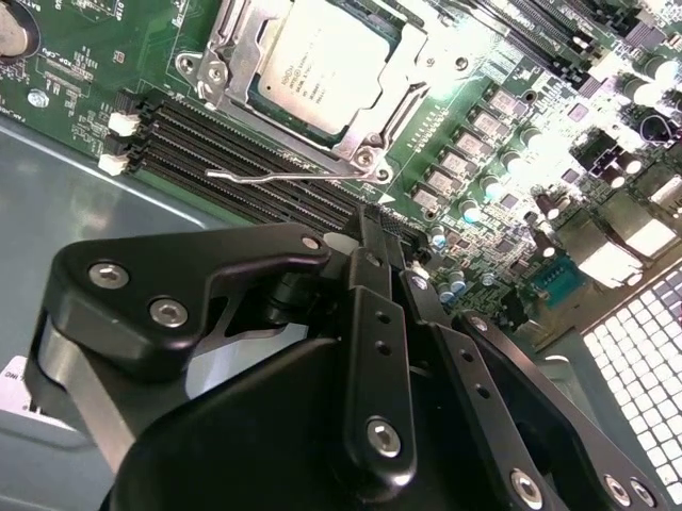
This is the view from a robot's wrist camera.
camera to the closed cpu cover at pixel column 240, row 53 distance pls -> approx. 6.3 in
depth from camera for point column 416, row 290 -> approx. 4.8 in
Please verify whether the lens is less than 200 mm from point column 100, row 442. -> yep
